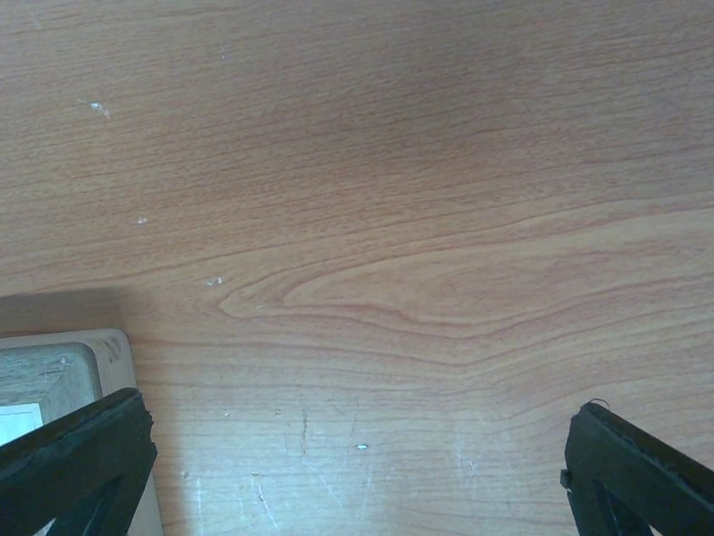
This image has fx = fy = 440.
How far away from the viewer does the spot at (x=42, y=513) sit? Answer in centimeters. Roughly is fine. Tell me briefly.
From the viewpoint of this photo, the spot at (x=42, y=513) is 6 centimetres away.
Can you measure the spot at (x=305, y=426) to the spot at (x=42, y=513)? Answer in centimeters. Roughly is fine. Tell me briefly.
The 3D distance between the spot at (x=305, y=426) and the spot at (x=42, y=513) comes to 12 centimetres.
Let me check the distance from the spot at (x=336, y=347) to the spot at (x=646, y=370). Answer in centimeters. Roughly is fine. Tell me briefly.
Going straight from the spot at (x=336, y=347) to the spot at (x=646, y=370) covers 12 centimetres.
